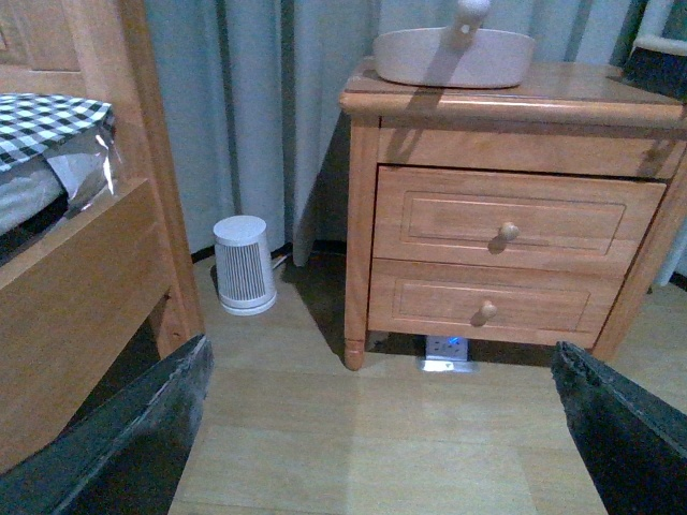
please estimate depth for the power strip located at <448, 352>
81.5 cm.
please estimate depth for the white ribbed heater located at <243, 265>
88.3 cm.
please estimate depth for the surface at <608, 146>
54.6 cm.
